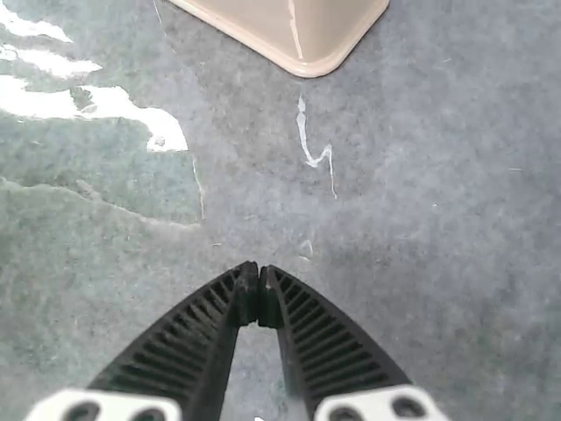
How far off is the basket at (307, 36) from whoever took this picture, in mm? 184 mm
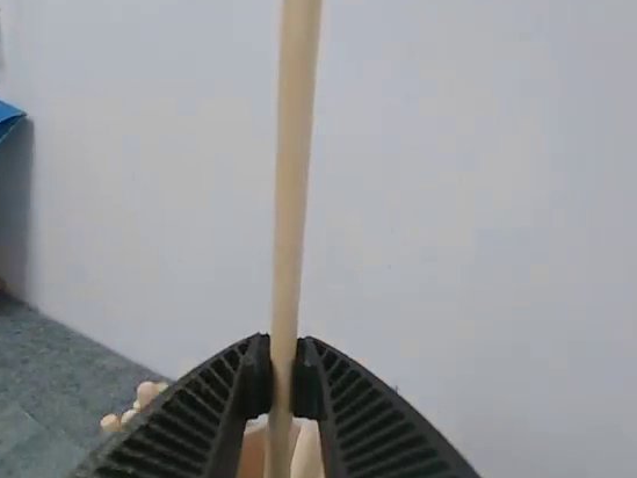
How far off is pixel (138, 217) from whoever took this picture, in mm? 447 mm
